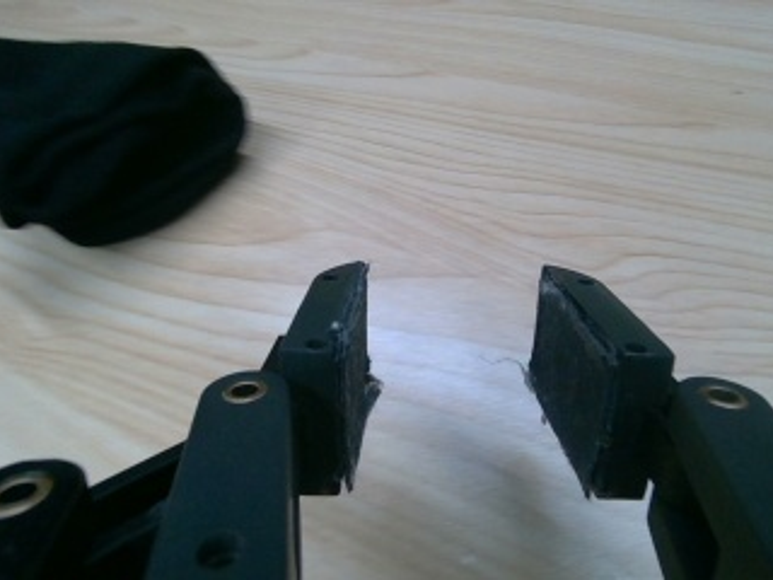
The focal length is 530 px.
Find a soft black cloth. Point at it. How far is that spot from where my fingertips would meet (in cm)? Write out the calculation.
Where the fingertips would meet: at (451, 320), depth ~ 11.2 cm
Soft black cloth: at (109, 117), depth ~ 16.3 cm
Ahead = object depth - fingertip depth = 16.3 - 11.2 = 5.1 cm
Right of the fingertips ~ -10.3 cm
Down from the fingertips ~ -6.0 cm
Distance = sqrt(ahead**2 + right**2 + down**2) = sqrt(5.1**2 + (-10.3)**2 + (-6.0)**2) = 13.0 cm
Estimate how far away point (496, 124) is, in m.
0.20
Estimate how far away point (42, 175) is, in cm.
15.4
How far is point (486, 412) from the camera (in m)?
0.13
